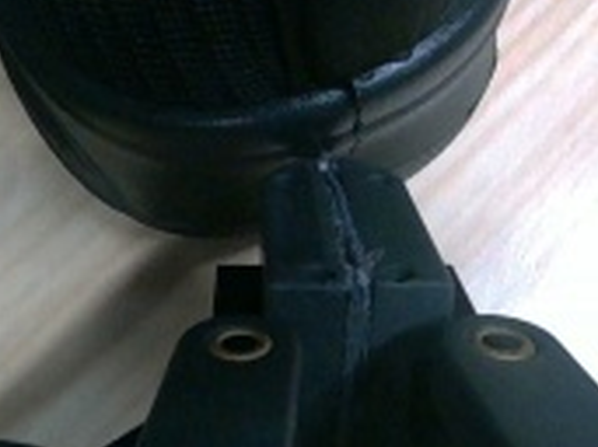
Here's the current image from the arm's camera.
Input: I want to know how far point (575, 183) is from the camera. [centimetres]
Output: 13.8 centimetres.
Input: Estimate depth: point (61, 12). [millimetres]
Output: 91 millimetres.
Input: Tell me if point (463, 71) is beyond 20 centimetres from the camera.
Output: No.
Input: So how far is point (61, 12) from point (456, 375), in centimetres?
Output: 6.2 centimetres.
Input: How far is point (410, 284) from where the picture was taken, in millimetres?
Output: 79 millimetres.
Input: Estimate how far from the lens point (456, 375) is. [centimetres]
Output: 7.2 centimetres.
